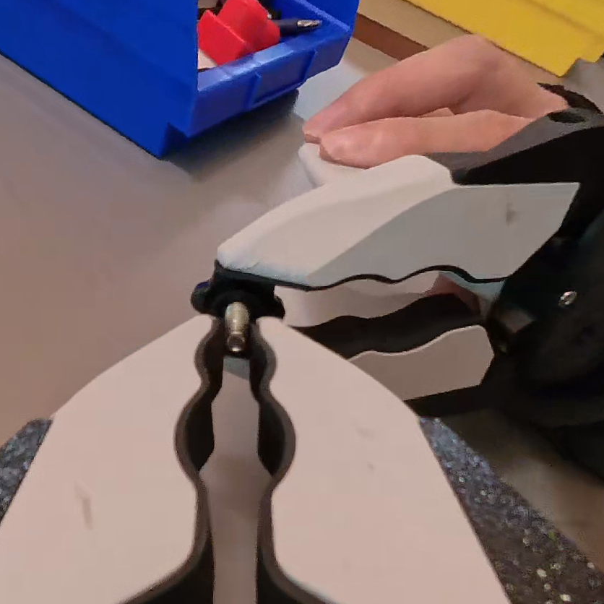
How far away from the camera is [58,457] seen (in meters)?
0.081

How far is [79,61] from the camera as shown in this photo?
332mm

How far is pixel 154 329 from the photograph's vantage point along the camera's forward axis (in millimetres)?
252

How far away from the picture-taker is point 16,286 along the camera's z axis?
239 mm

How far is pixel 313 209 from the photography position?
0.138 meters

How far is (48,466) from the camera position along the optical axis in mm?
79
